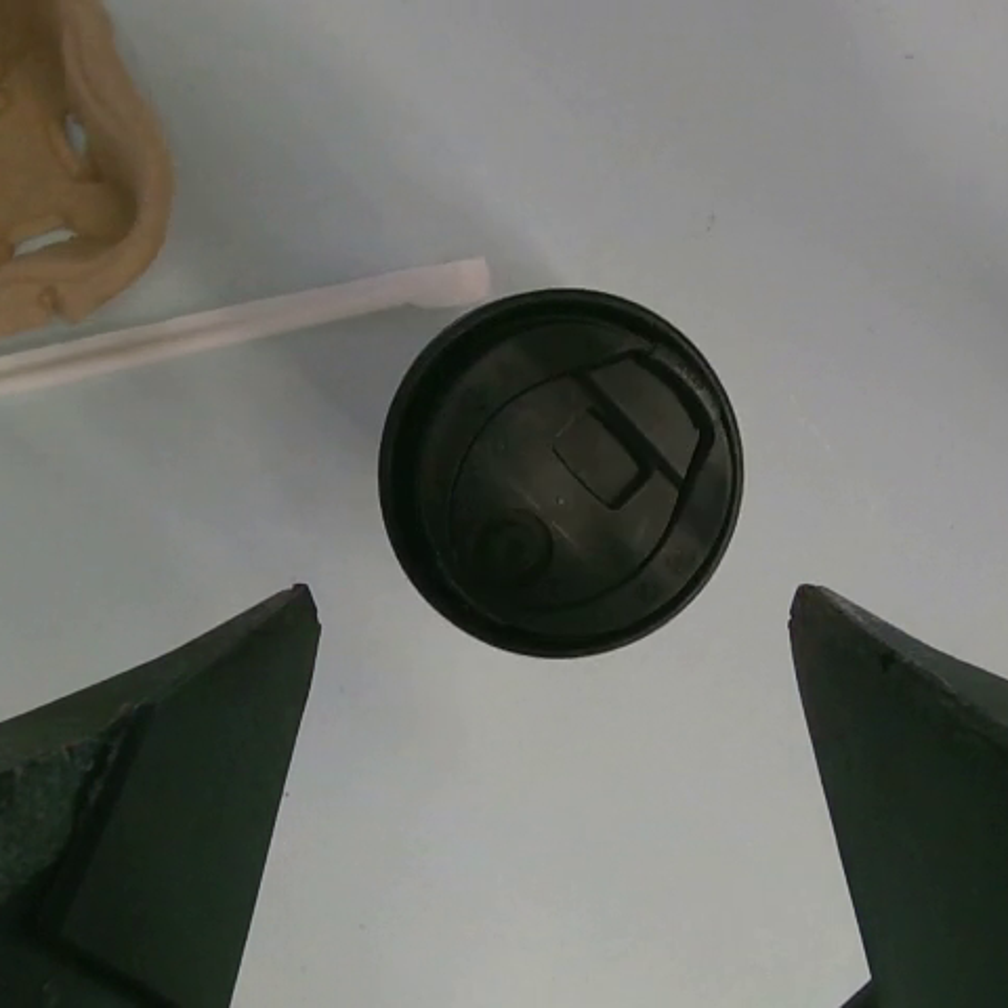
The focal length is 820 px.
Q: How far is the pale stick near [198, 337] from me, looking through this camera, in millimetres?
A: Roughly 261mm
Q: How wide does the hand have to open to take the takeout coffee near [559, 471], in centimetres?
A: Roughly 8.0cm
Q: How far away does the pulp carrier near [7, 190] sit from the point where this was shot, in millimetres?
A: Roughly 245mm
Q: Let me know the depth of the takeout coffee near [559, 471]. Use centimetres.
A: Roughly 17.6cm
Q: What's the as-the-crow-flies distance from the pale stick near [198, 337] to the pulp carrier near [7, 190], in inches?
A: Roughly 2.7in
